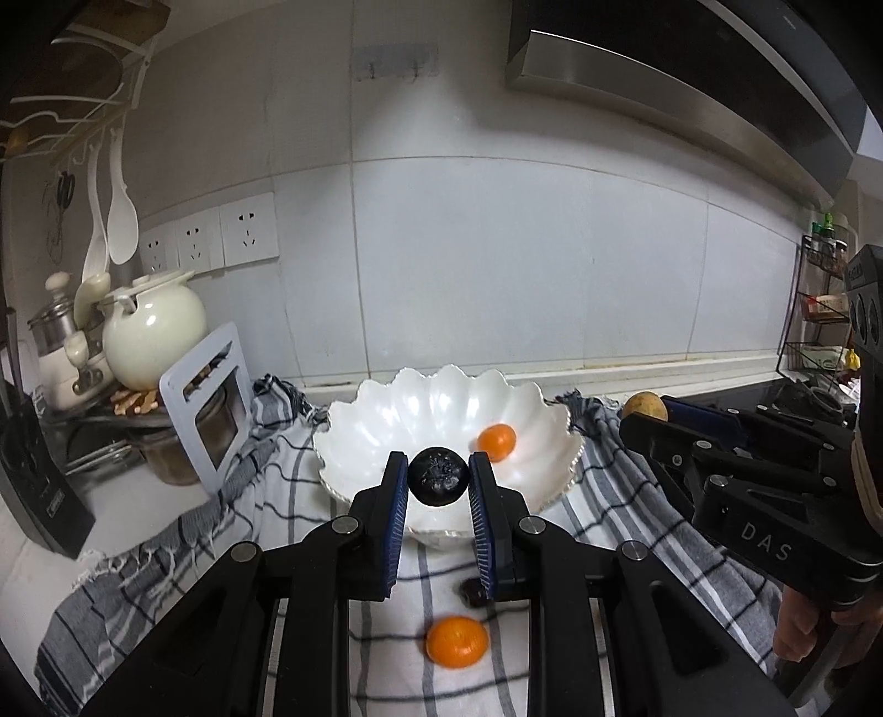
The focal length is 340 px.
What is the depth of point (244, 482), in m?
0.340
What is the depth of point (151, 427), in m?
0.289
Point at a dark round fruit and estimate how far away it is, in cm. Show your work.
Location: (438, 483)
Edges: (416, 498), (459, 455)
Span in pixels = √((459 - 416)² + (498 - 455)²) = 61 px
Physical span ≈ 2.2 cm
Distance = focal length × physical span / span in pixels = 340 × 2.2 / 61 = 12.3 cm
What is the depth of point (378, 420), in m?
0.428
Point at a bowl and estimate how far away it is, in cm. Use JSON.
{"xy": [551, 436], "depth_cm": 38.0}
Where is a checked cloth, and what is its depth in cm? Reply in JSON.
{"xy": [183, 551], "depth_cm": 24.8}
